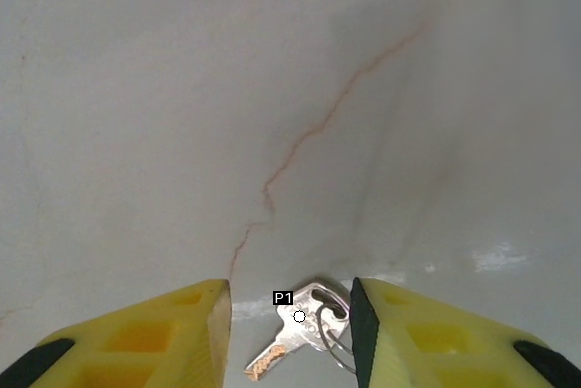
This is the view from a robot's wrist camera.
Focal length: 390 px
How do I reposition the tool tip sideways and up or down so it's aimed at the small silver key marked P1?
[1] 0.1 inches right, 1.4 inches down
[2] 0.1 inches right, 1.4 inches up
[1]

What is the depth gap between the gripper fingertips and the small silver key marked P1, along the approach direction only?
1.0 inches

